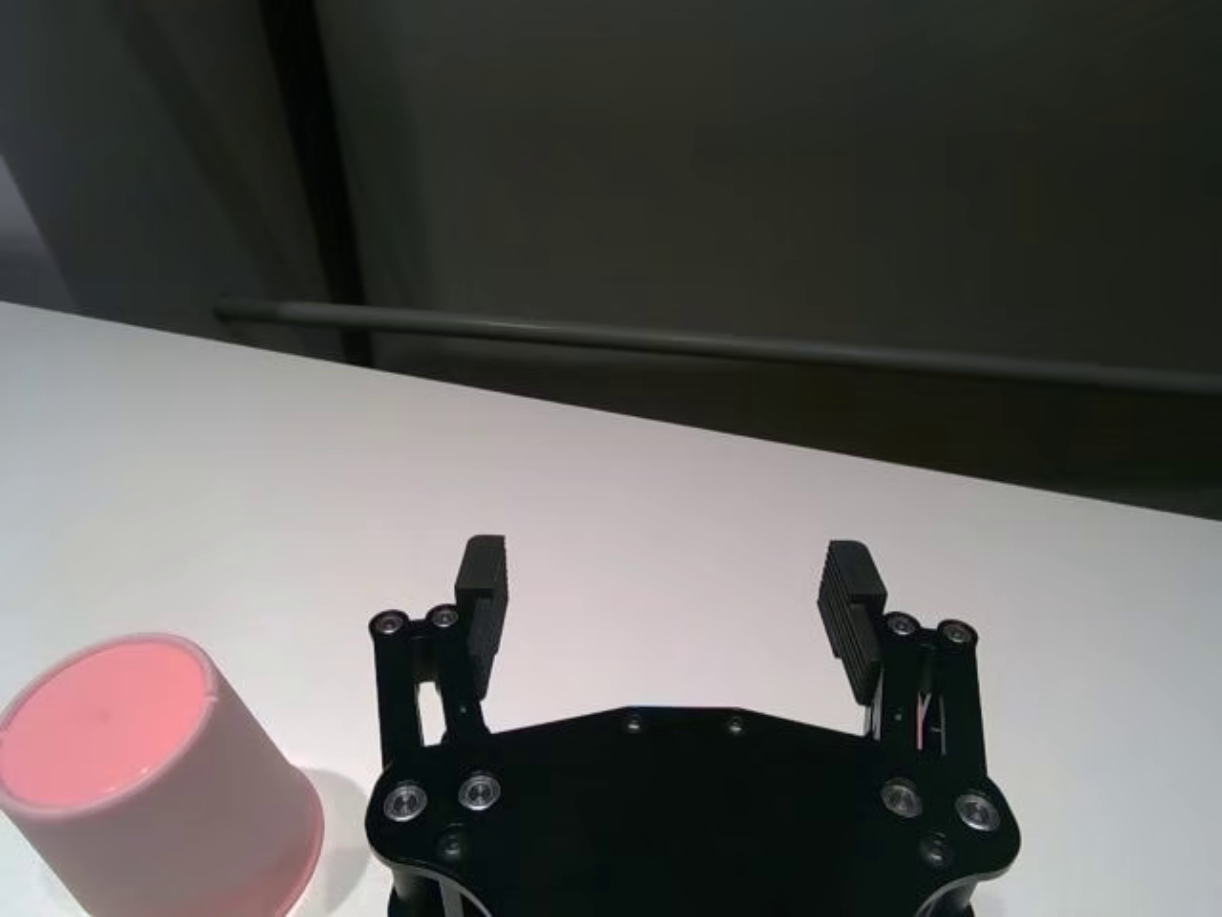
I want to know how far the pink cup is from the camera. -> 17.8 cm
